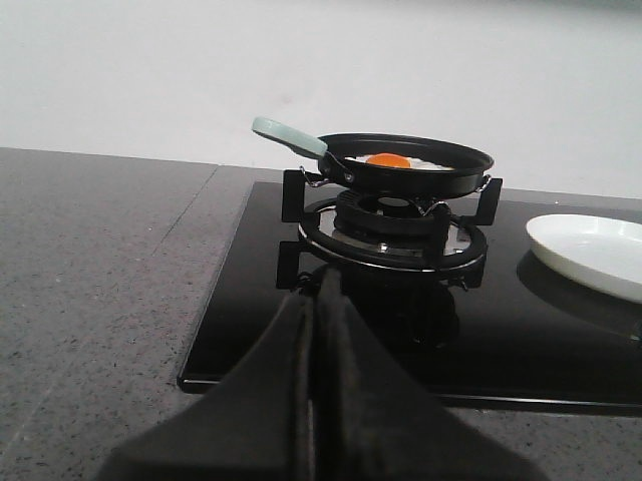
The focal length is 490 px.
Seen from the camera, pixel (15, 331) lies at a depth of 11.3 inches.
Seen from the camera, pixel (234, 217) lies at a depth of 20.1 inches.
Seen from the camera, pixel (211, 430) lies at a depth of 2.4 inches.
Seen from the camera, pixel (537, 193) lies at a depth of 29.4 inches.
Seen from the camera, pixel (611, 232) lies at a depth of 20.3 inches.
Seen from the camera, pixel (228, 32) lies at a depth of 26.2 inches.
